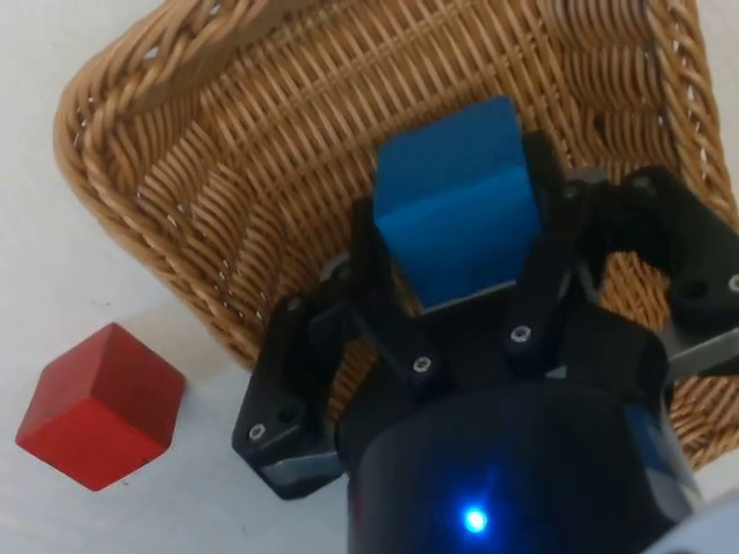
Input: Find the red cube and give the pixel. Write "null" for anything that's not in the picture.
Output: (101, 405)
